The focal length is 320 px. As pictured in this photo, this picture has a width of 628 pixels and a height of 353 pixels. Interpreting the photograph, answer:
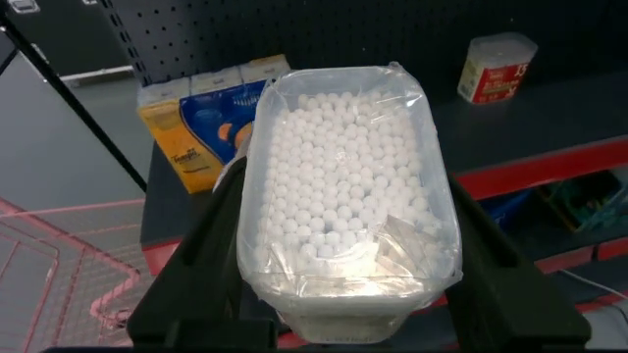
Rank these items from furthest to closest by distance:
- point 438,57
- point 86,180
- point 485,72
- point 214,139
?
point 86,180
point 438,57
point 485,72
point 214,139

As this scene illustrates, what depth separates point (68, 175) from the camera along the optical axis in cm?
180.5

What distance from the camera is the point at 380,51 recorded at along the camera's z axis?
1.937 ft

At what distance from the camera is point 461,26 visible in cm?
59.2

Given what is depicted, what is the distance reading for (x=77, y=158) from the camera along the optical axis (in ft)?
6.17

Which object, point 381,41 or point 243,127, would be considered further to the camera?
point 381,41

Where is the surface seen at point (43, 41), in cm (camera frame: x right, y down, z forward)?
(-173.7, -90.5, 207.4)

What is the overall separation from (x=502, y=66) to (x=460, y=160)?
0.15m

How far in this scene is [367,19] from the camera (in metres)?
0.55

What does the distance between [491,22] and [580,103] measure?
8.62 inches

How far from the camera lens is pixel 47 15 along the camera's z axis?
6.448 ft

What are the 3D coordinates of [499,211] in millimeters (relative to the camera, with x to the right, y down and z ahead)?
(412, 65, 719)

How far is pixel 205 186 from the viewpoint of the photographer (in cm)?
40.6

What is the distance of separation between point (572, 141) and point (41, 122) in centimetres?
272.3

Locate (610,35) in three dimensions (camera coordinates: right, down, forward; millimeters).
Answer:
(567, -281, 622)

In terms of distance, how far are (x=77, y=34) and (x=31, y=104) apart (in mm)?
620

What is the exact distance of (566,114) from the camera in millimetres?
478

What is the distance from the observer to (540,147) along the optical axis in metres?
0.44

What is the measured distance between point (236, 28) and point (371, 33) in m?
0.23

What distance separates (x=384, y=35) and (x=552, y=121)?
0.979 ft

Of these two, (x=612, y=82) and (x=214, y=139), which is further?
(x=612, y=82)

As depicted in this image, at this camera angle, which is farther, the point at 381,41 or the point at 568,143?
the point at 381,41

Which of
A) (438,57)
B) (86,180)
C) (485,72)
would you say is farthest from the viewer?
(86,180)
